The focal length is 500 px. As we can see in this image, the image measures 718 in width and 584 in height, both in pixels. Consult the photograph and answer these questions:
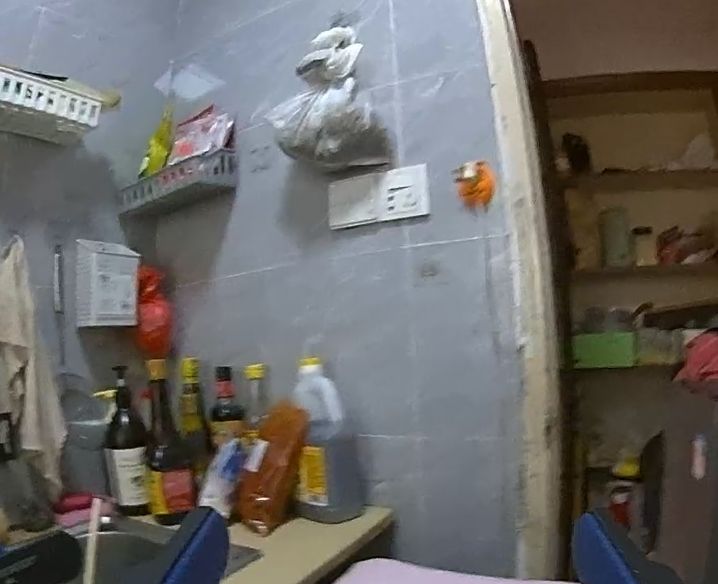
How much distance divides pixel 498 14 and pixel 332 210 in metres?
0.464

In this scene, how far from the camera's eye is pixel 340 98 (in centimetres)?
76.9

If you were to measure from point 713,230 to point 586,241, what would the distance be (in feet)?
1.850

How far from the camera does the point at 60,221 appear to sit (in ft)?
2.745

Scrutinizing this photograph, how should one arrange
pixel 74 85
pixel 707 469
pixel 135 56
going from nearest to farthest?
1. pixel 74 85
2. pixel 707 469
3. pixel 135 56

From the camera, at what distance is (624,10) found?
67.11 inches

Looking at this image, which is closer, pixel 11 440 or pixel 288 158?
pixel 11 440

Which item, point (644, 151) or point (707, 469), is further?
point (644, 151)

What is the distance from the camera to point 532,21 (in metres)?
1.909

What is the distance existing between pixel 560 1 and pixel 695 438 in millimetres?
1840

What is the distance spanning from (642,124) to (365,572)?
2069 mm

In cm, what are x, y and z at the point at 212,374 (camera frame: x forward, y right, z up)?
(95.1, -29.3, -15.7)

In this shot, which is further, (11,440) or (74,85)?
(74,85)

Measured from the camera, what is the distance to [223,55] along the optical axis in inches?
40.43

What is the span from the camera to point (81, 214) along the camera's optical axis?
881mm

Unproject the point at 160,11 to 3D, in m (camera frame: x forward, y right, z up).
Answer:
(1.086, -0.523, 0.759)

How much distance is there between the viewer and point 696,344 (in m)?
1.452

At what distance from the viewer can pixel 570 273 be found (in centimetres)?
186.2

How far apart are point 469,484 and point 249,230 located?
1.979ft

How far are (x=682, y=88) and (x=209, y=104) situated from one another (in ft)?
5.943

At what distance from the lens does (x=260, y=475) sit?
0.704 metres

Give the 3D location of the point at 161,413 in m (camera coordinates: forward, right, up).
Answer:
(0.751, -0.326, -0.187)

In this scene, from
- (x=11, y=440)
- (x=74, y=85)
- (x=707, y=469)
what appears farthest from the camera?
(x=707, y=469)
